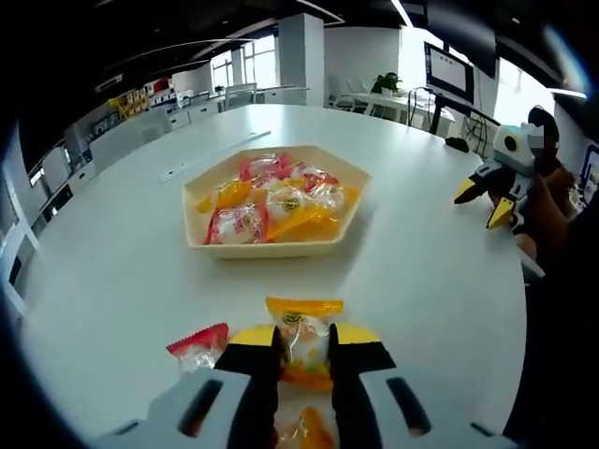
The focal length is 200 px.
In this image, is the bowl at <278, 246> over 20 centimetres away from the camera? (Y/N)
N
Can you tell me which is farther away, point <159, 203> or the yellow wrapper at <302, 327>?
point <159, 203>
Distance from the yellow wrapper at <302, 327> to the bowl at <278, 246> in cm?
6 centimetres
